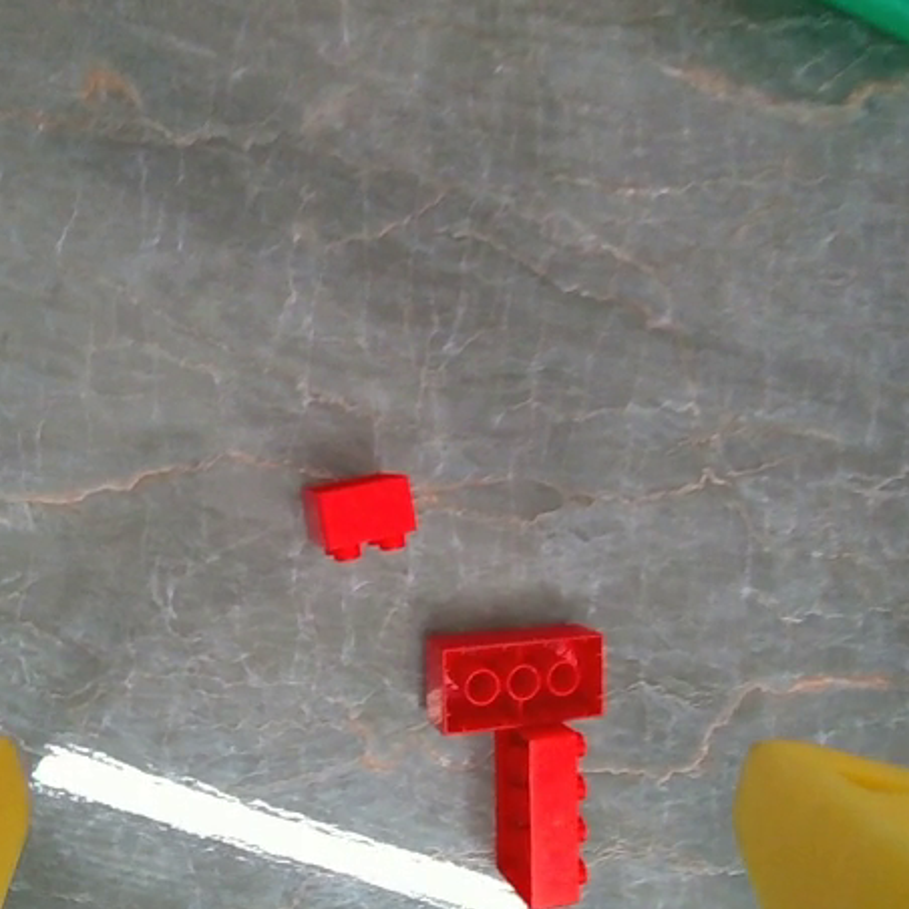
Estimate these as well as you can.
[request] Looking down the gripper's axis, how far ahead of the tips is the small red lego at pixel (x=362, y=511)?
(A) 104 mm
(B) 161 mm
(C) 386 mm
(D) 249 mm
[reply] B
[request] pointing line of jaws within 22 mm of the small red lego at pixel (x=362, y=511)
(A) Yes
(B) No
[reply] B
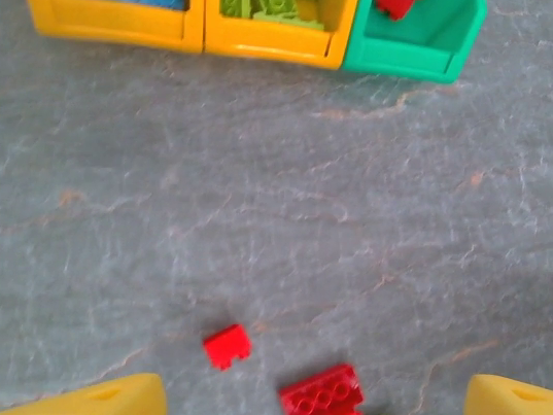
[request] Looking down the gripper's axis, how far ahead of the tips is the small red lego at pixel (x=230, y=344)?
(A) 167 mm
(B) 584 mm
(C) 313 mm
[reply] A
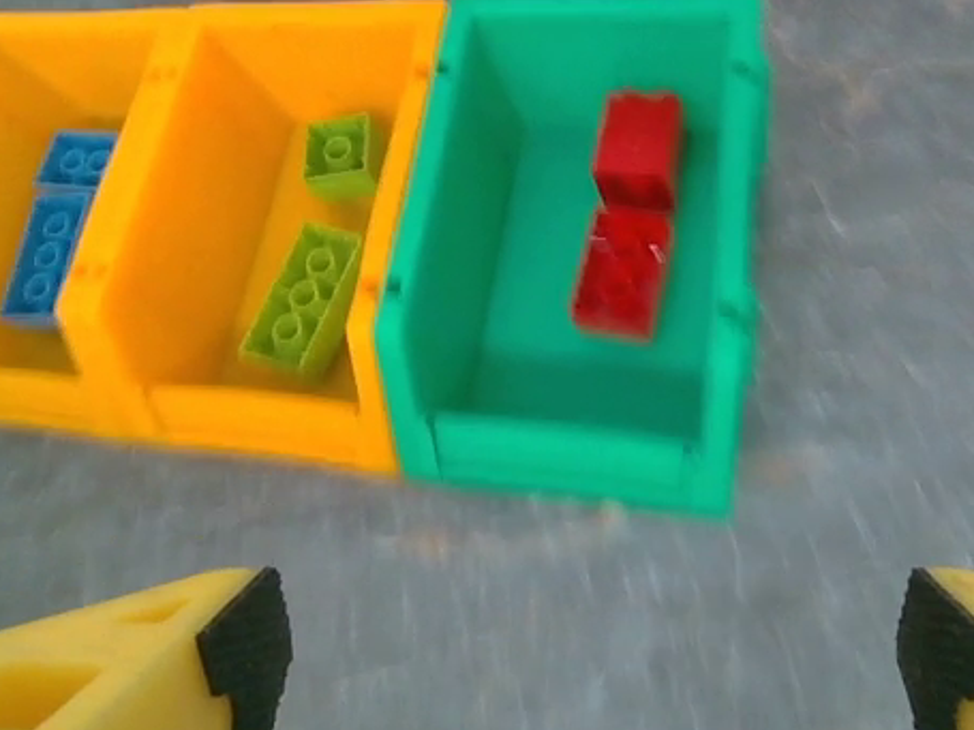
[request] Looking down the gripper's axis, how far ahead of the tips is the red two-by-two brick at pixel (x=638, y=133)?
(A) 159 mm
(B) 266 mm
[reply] B
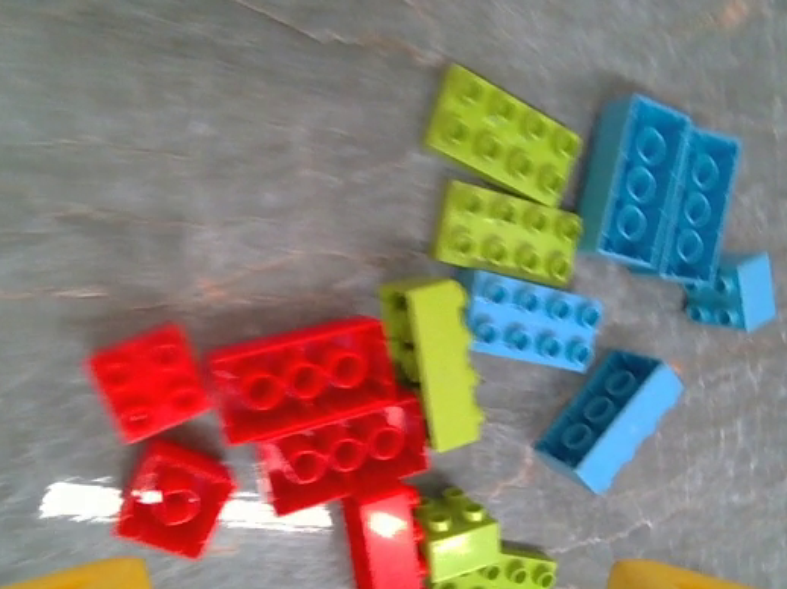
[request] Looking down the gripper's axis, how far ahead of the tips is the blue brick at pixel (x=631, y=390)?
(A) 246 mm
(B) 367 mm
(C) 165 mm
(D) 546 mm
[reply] C
